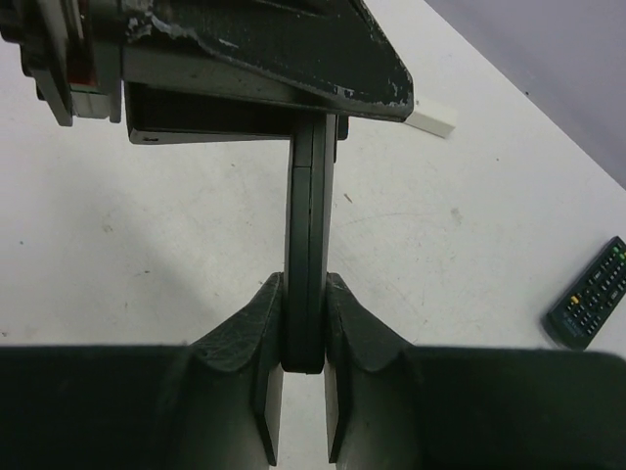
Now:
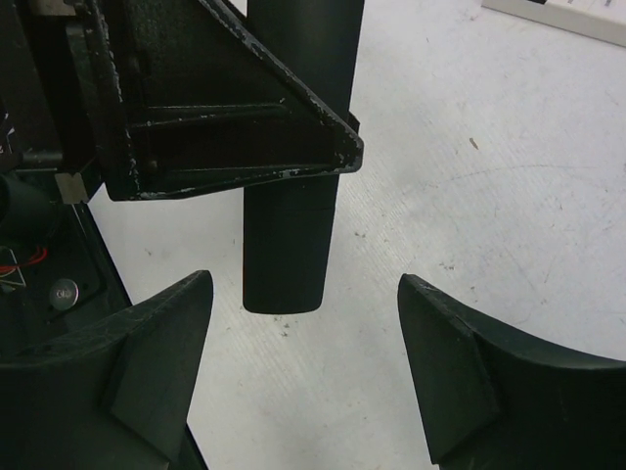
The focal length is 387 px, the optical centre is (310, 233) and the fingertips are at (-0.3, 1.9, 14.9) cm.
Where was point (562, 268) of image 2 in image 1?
[432, 292]
